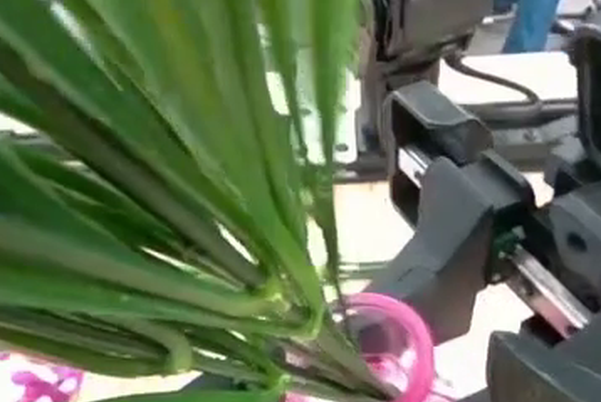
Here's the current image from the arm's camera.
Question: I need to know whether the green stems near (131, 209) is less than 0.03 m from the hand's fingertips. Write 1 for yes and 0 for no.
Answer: 0

